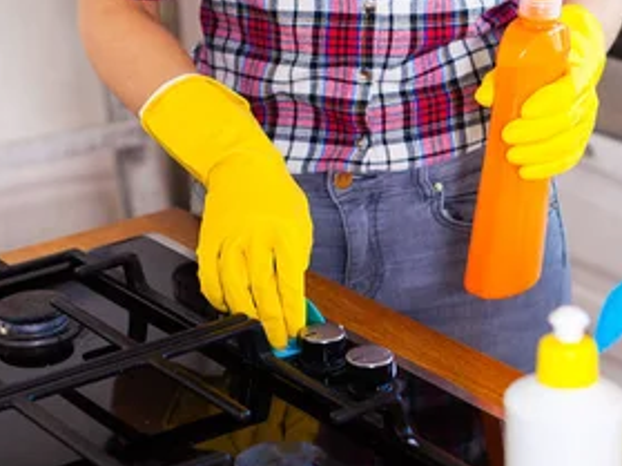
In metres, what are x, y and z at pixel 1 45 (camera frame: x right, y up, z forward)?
(-0.54, 0.33, 3.05)

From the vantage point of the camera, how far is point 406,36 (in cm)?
160

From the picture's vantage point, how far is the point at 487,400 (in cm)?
127

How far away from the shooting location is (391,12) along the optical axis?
159 centimetres

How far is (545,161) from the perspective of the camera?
1400mm

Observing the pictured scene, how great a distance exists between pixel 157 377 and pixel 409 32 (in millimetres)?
472

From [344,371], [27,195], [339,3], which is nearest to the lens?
[344,371]

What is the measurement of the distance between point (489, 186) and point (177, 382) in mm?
331

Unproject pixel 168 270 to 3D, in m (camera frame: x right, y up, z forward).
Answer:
(-0.12, -0.03, 1.51)

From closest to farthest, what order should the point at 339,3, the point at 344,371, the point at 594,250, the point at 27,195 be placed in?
the point at 344,371
the point at 339,3
the point at 594,250
the point at 27,195

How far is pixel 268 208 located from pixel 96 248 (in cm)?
25

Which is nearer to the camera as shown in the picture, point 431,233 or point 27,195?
point 431,233

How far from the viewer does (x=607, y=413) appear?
0.90 meters

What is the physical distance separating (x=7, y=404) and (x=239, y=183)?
313 millimetres

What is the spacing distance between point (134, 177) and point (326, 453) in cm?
211

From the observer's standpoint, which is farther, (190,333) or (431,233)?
(431,233)

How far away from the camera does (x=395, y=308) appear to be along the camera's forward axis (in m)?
1.68

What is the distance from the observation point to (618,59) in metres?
2.53

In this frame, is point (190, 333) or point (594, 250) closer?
point (190, 333)

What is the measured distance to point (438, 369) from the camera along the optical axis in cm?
133

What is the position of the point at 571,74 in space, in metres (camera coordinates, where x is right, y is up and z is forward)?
(0.22, 0.13, 1.46)

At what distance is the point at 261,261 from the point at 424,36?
363 mm

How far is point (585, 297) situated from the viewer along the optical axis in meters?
2.70
